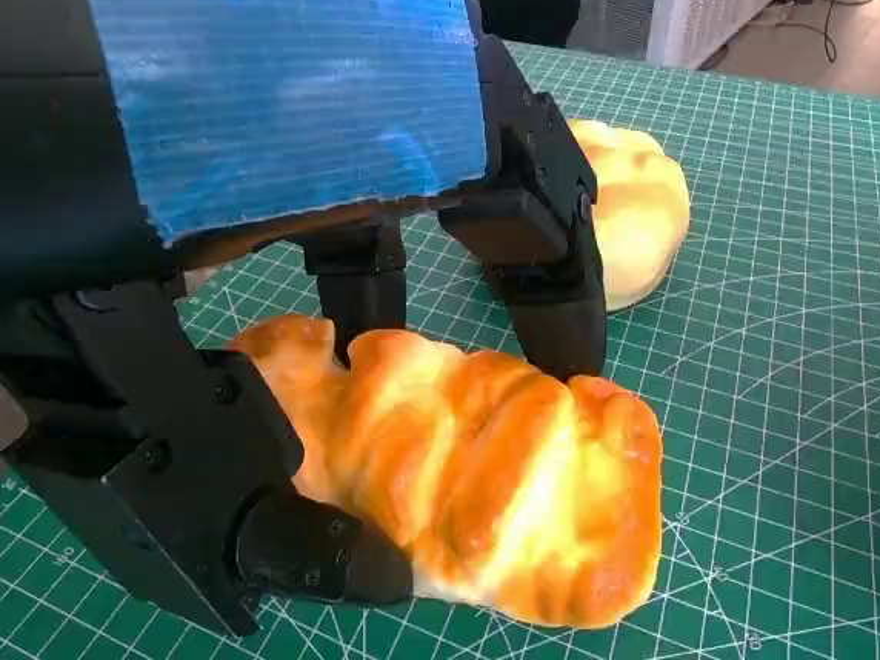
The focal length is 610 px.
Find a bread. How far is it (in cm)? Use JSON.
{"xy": [640, 214], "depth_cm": 19.4}
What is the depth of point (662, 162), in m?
0.21
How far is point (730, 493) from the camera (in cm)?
16.6
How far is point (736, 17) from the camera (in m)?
1.95
